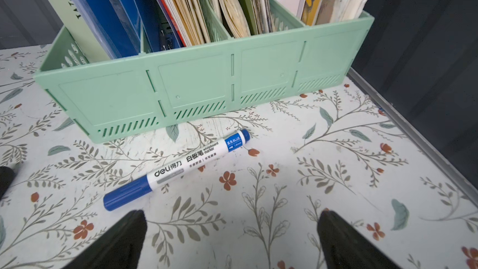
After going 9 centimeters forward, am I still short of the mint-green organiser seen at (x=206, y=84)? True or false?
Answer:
True.
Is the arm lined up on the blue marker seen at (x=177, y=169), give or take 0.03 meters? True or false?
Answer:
False.
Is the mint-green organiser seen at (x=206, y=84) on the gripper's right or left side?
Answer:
Left.
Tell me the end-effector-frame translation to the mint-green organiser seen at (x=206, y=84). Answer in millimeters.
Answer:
31 millimeters to the left, 25 millimeters up and 132 millimeters forward.
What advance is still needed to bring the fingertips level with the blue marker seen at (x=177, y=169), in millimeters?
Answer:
76 millimeters.
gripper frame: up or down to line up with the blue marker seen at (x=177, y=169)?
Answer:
Down.
